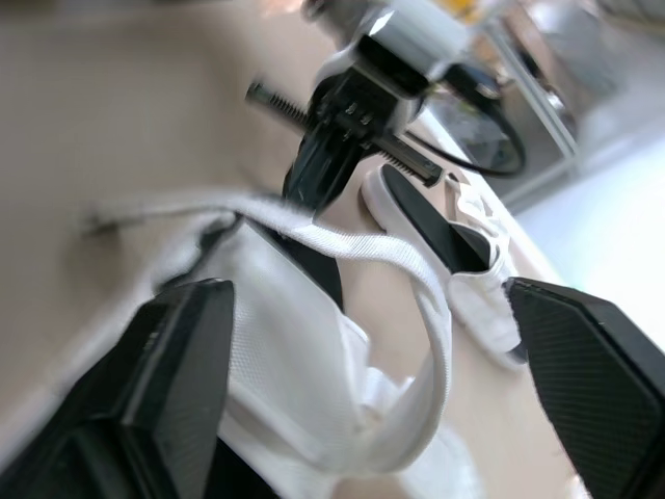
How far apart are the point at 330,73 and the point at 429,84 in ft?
0.17

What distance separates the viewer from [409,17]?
0.583ft

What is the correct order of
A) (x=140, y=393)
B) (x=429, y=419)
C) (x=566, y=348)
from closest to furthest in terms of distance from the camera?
(x=140, y=393) → (x=566, y=348) → (x=429, y=419)

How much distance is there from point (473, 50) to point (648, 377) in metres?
0.17

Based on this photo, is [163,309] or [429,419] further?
[429,419]

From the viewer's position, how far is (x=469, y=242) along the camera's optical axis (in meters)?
0.39

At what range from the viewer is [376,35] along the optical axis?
0.616 ft

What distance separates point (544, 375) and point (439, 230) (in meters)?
0.30

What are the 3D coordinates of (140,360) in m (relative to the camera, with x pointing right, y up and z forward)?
(-0.029, -0.016, 0.061)

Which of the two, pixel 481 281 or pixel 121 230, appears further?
pixel 481 281

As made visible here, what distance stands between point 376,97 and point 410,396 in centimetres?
14.9

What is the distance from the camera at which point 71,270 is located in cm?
14.0

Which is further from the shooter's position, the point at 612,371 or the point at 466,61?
the point at 466,61

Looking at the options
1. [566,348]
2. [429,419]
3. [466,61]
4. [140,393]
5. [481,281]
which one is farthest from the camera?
[481,281]

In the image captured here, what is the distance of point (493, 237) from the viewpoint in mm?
399

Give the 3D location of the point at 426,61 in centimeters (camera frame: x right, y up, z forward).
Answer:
(4.2, 8.7, 18.5)

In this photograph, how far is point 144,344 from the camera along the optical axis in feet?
0.21

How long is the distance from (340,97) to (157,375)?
0.18 metres

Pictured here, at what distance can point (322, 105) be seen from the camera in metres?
0.22

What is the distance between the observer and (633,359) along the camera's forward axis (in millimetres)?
63

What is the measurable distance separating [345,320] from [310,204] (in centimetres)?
7.0

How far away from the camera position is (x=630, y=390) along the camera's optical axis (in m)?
0.06

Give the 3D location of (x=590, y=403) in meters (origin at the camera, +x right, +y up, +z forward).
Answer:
(0.046, -0.027, 0.072)
